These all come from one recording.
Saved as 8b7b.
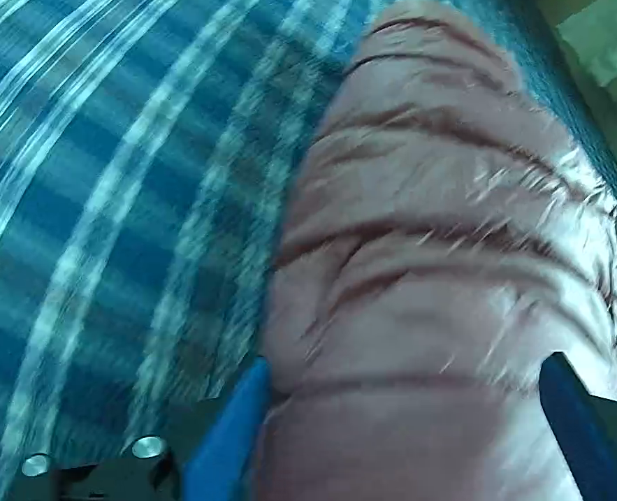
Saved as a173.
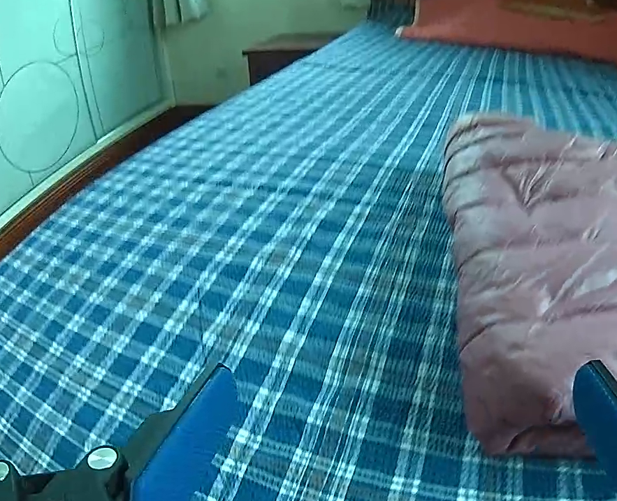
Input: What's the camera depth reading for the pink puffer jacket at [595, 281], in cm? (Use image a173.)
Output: 22.2 cm
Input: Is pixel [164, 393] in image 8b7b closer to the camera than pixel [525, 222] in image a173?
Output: yes
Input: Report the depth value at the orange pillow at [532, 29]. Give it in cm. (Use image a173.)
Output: 114.5 cm
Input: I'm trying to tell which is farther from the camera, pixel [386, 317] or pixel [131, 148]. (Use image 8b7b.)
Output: pixel [131, 148]
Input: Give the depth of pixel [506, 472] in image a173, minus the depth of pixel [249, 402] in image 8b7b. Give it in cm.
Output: 11.2 cm
